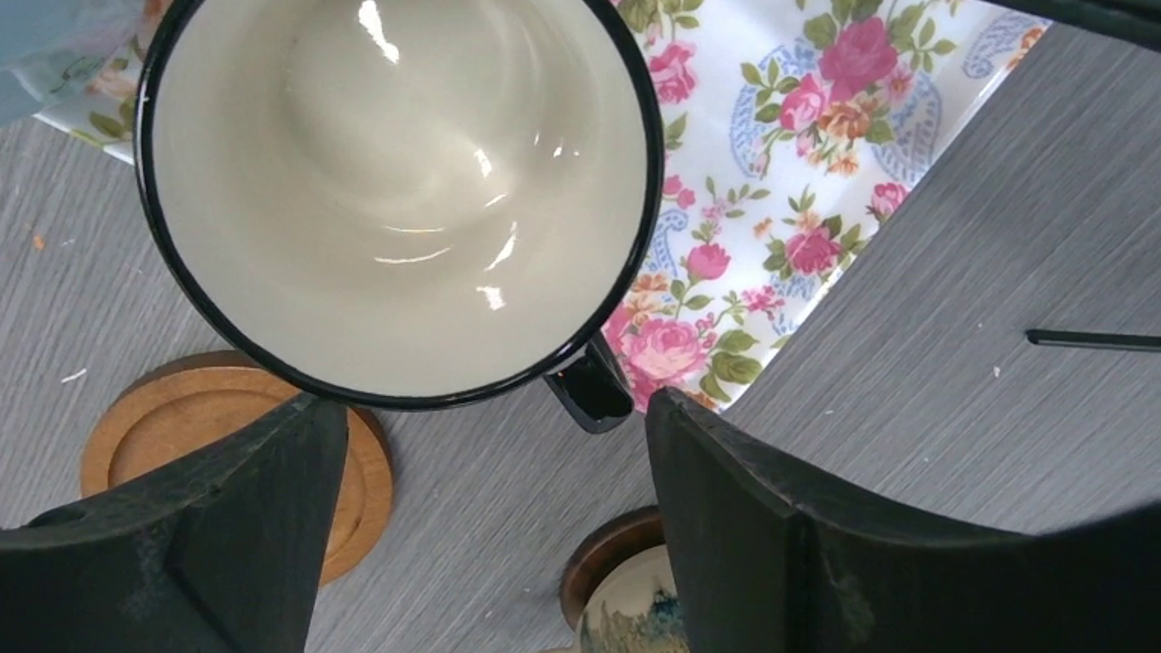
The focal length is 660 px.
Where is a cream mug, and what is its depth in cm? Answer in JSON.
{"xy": [400, 146], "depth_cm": 15.9}
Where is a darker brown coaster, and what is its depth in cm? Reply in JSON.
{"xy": [630, 535], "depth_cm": 28.1}
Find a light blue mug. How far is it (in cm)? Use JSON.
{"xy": [2, 22], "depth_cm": 9.4}
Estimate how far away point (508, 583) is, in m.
0.29
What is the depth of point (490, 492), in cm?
27.0
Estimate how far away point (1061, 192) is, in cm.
24.5
